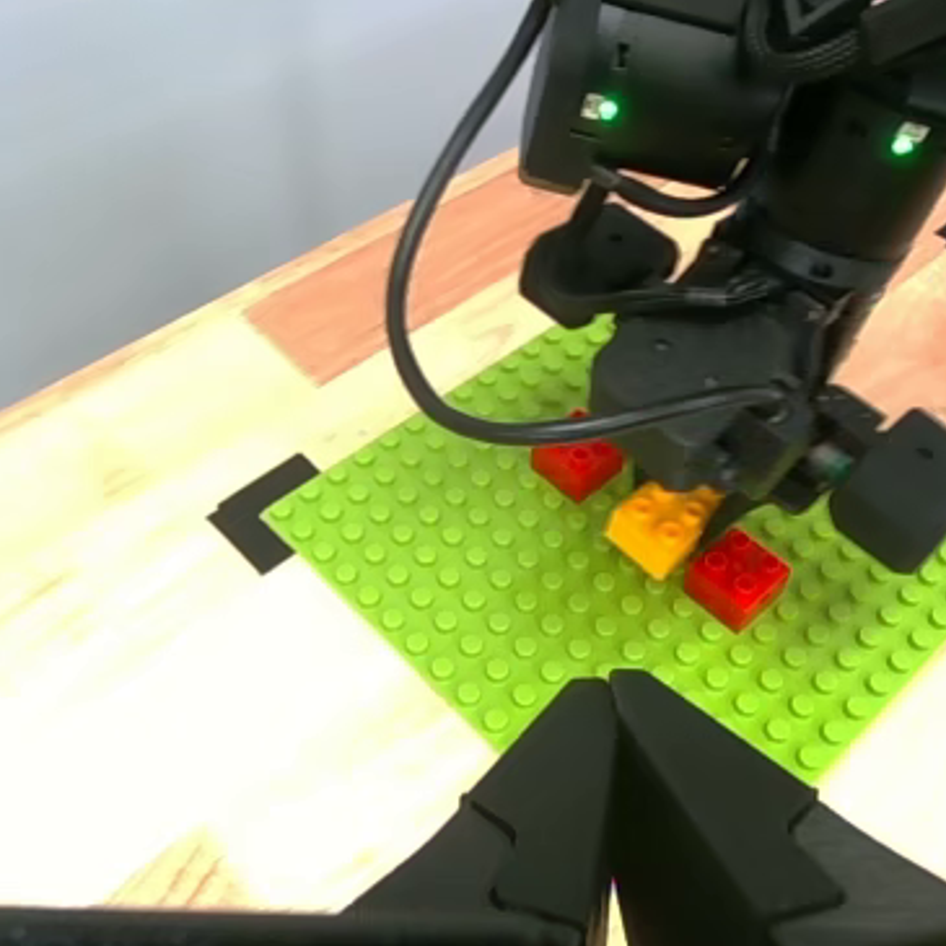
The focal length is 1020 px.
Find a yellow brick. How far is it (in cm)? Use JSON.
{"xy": [659, 524], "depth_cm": 43.3}
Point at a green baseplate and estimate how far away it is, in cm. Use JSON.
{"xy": [493, 581], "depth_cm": 44.6}
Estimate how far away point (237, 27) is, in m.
1.045
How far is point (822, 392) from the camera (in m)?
0.368
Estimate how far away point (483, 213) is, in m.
0.616
